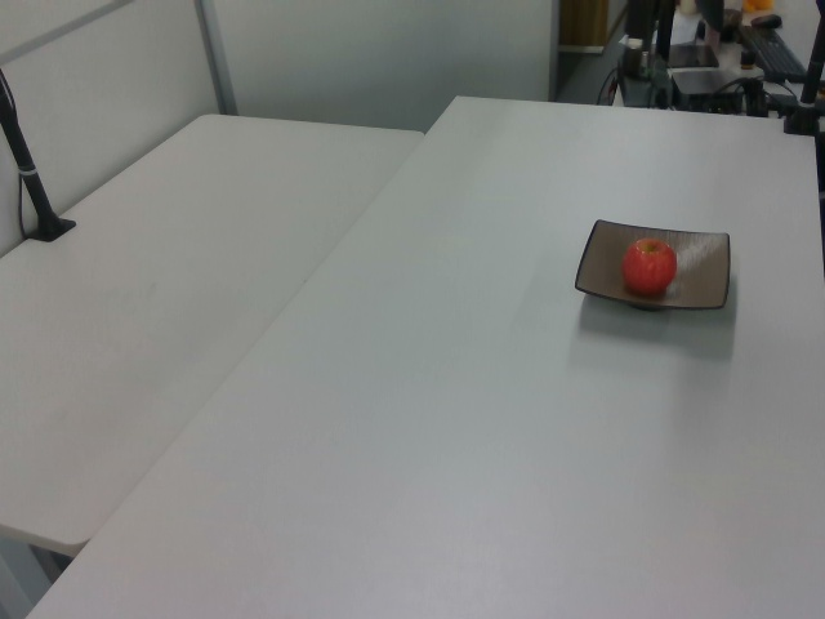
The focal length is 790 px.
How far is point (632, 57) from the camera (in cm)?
94.0
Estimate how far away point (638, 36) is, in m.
0.92
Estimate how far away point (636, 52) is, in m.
0.93
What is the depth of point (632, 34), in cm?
91.7
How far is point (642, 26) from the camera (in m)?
0.90
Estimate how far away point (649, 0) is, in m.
0.89
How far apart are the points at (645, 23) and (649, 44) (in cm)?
12.7
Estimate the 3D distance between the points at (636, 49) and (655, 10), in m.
0.05
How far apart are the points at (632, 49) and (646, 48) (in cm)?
10.2
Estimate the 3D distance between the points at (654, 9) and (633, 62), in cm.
6.2
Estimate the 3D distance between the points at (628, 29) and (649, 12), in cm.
2.8
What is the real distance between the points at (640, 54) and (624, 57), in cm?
1.8
